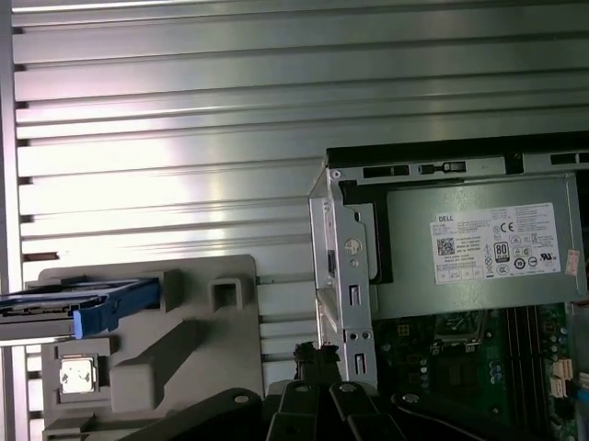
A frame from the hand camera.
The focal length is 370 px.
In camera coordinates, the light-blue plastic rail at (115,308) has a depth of 0.244 m.
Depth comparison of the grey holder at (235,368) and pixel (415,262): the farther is the grey holder at (235,368).
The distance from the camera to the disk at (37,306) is 0.220 m.
